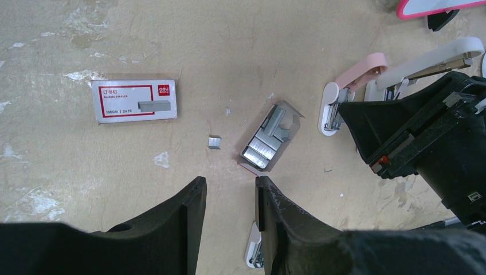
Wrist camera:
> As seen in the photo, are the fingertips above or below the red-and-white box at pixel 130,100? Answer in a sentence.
In the photo, the fingertips are below the red-and-white box at pixel 130,100.
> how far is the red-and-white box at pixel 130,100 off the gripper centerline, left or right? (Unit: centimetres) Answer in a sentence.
The left/right displacement of the red-and-white box at pixel 130,100 relative to the tool tip is 9.5 cm left.
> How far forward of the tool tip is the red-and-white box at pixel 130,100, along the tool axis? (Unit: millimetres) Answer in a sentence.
In the gripper's forward direction, the gap from the tips to the red-and-white box at pixel 130,100 measures 90 mm.
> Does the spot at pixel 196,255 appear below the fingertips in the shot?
Yes.
